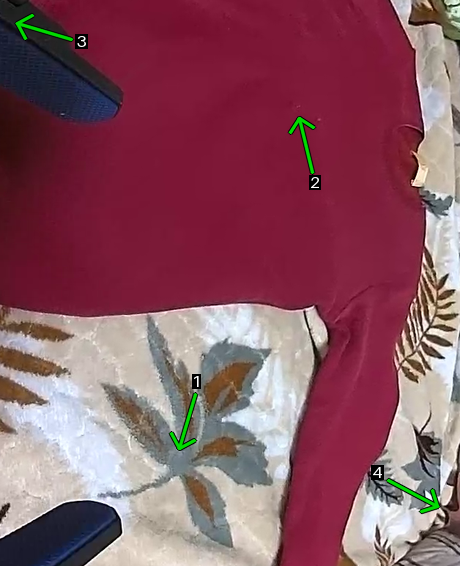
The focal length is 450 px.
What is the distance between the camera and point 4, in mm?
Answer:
573 millimetres.
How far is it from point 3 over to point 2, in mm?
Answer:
316 millimetres.
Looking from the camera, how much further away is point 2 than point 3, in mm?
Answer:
288 millimetres.
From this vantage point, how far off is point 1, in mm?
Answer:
287 millimetres.
